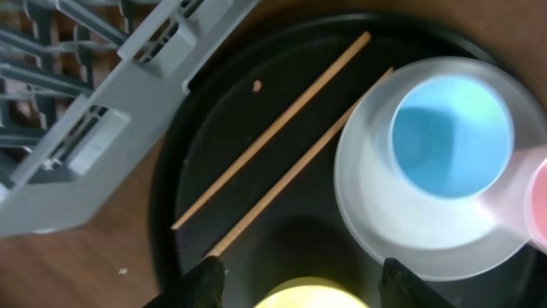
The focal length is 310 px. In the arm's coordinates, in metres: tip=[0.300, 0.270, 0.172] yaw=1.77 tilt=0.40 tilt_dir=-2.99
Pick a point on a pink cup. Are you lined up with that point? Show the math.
Pink cup: at (544, 198)
Going straight down, the gripper lands at: (295, 194)
Gap right in the picture ≈ 0.158 m
Gap up in the picture ≈ 0.010 m
Picture right, in the arm's axes = (cos(yaw), sin(yaw)) = (cos(1.77), sin(1.77)) = (-0.198, 0.980)
Picture up, in the arm's axes = (-sin(yaw), cos(yaw)) = (-0.980, -0.198)
Move = gap right × picture right + gap up × picture up = 0.158 × (-0.198, 0.980) + 0.010 × (-0.980, -0.198) = (-0.041, 0.153) m
Goal = tip + move = (0.300, 0.270) + (-0.041, 0.153) = (0.259, 0.423) m
Distance to move = √((-0.041)² + 0.153²) = 0.158 m
Lined up (within 0.02 m)? 0.158 ≥ 0.02, so no
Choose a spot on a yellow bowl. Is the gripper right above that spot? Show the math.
Yellow bowl: at (307, 306)
Going straight down, the gripper lands at: (295, 194)
Gap right in the picture ≈ 0.011 m
Gap up in the picture ≈ -0.097 m
Picture right, in the arm's axes = (cos(yaw), sin(yaw)) = (cos(1.77), sin(1.77)) = (-0.198, 0.980)
Picture up, in the arm's axes = (-sin(yaw), cos(yaw)) = (-0.980, -0.198)
Move = gap right × picture right + gap up × picture up = 0.011 × (-0.198, 0.980) + (-0.097) × (-0.980, -0.198) = (0.093, 0.030) m
Goal = tip + move = (0.300, 0.270) + (0.093, 0.030) = (0.393, 0.300) m
Distance to move = √(0.093² + 0.030²) = 0.098 m
Lined up (within 0.02 m)? 0.098 ≥ 0.02, so no
